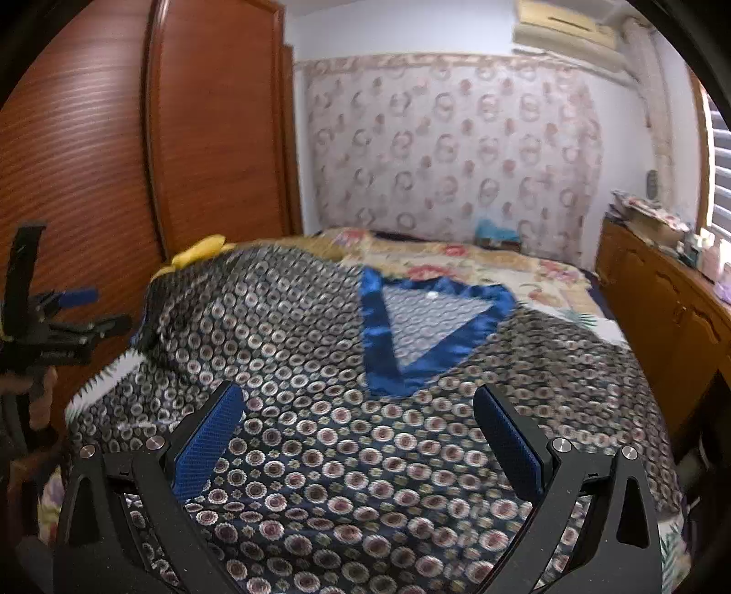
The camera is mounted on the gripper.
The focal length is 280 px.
What's the distance to the spot at (450,398) from the camera position?
Answer: 0.230 metres
What's the distance to the spot at (214,360) from the camera position?
Answer: 0.278 metres
What's the distance to the spot at (474,458) from the camera position?
Answer: 0.179 metres
What's the distance to the spot at (315,85) from the camera position?
Answer: 1.759 metres
What's the distance to the spot at (237,218) from the camera position?
Answer: 1.046 metres
What's the distance to the spot at (183,261) from the camera position?
Answer: 0.717 metres
In this picture, how far from the camera is the spot at (370,359)?
Answer: 0.287 metres
